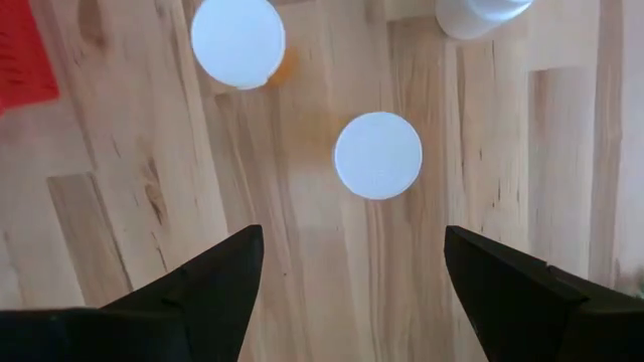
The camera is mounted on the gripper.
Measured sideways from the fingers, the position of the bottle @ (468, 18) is 2.6 inches to the right.
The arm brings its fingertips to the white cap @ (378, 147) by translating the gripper 0.6 inches to the right, 0.6 inches up and 2.4 inches forward.
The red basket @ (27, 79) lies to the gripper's left.
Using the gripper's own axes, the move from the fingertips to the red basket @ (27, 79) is 7.7 inches to the left, 1.8 inches up and 4.5 inches forward.
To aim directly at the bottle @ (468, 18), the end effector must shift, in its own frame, up.
